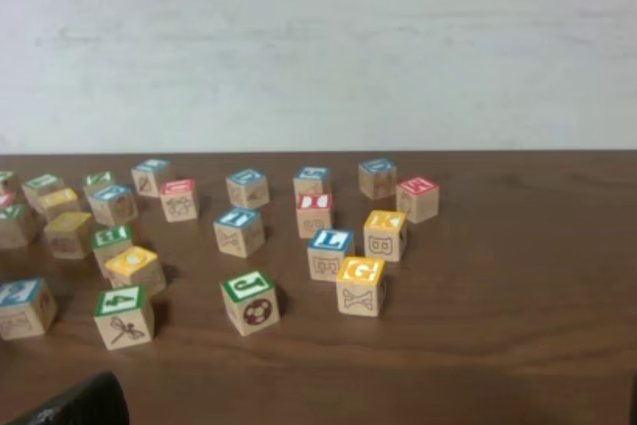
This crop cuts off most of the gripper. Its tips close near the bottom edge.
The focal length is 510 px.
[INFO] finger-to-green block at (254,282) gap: 270 millimeters.
